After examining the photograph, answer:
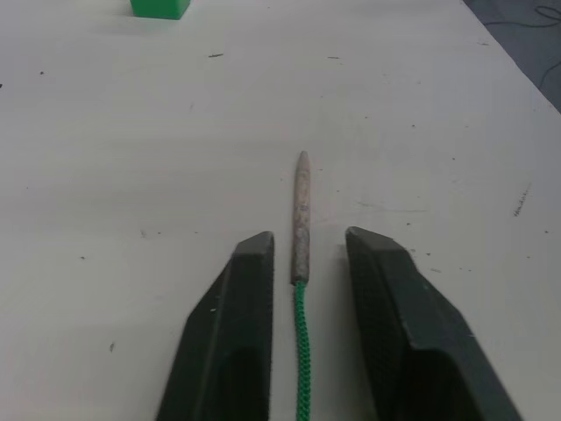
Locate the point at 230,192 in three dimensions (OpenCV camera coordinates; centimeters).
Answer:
(-1.7, -0.6, 11.6)

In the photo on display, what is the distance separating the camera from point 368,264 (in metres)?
0.080

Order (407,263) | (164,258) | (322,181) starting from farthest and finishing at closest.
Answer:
(322,181)
(164,258)
(407,263)

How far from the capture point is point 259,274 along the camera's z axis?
0.243ft

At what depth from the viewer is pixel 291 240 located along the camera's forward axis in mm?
104

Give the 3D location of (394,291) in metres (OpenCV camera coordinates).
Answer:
(0.022, 0.016, 0.066)

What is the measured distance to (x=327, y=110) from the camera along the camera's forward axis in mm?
146

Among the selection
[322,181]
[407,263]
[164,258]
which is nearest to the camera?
[407,263]

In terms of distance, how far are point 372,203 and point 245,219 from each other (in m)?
0.042

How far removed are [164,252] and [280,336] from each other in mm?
42

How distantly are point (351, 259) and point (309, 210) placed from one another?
23 millimetres

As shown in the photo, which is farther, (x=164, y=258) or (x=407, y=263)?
(x=164, y=258)

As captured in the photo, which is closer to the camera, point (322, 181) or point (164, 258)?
point (164, 258)

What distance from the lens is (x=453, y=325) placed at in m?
0.061

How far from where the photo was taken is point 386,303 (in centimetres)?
6.7

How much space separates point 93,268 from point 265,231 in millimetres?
50

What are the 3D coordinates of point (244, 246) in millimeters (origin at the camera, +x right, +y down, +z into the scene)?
(-10, 9, 91)

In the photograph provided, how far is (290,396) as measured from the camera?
0.077 metres

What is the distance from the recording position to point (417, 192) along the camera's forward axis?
0.118m

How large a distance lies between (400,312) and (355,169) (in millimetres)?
70

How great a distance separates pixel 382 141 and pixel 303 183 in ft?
0.131

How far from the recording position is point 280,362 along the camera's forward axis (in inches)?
3.20
